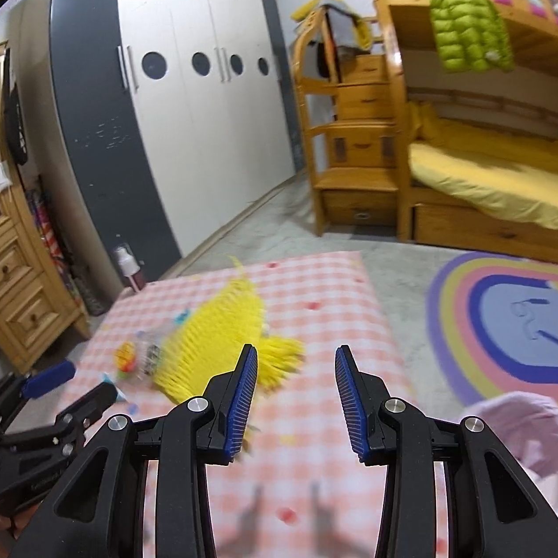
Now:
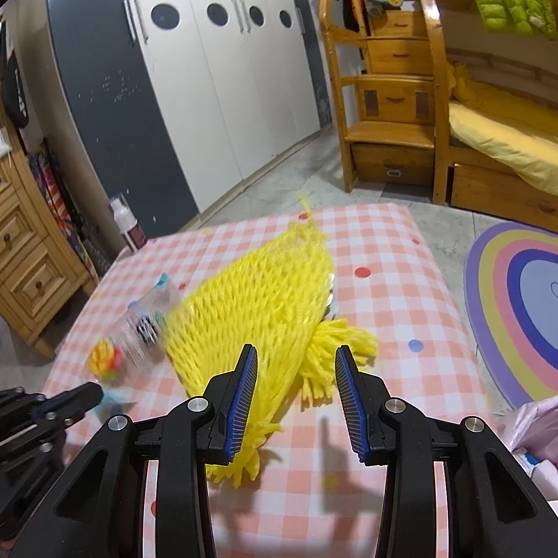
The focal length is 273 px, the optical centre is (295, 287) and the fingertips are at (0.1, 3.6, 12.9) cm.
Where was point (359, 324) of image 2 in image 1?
[310, 346]
